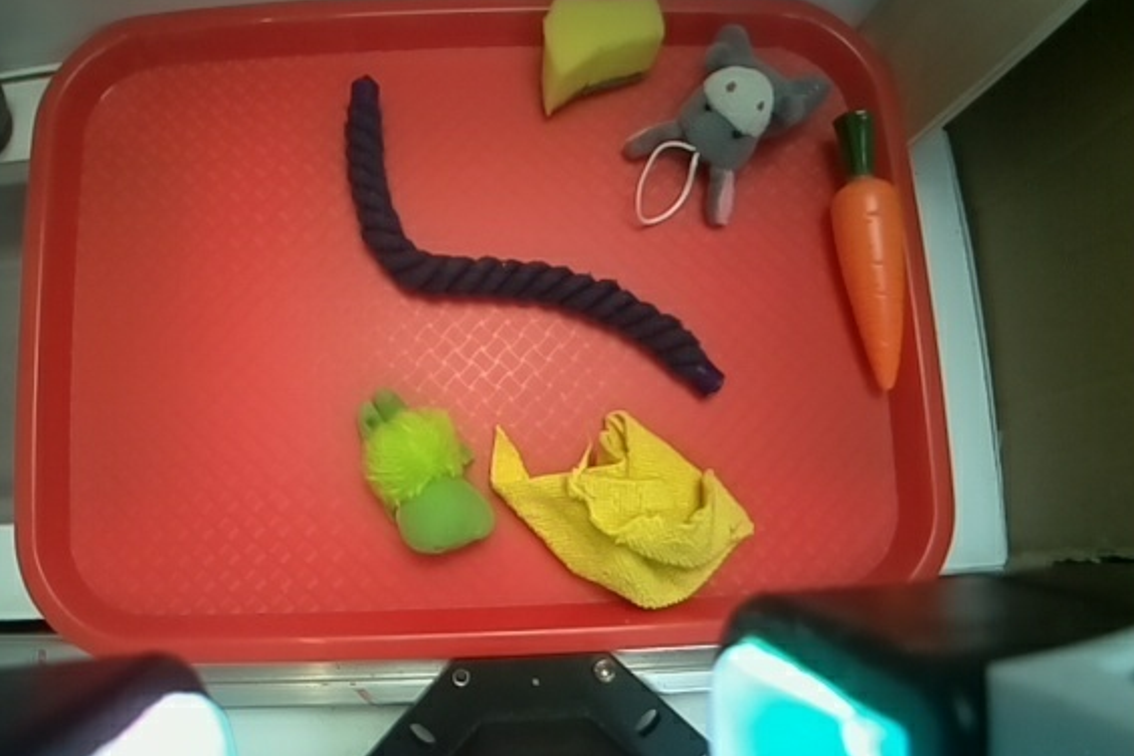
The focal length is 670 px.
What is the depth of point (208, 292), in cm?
30.6
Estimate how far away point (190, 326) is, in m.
0.30
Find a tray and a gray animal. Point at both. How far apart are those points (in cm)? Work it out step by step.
Tray: at (214, 368), depth ≈ 30.2 cm
Gray animal: at (734, 119), depth ≈ 28.5 cm
Difference in the image plane ≈ 25.9 cm
Depth difference = 30.2 - 28.5 = 1.7 cm
Total distance = √(difference in the image plane² + depth difference²) = √(25.9² + 1.7²) = 26.0 cm
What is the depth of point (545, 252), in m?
0.31
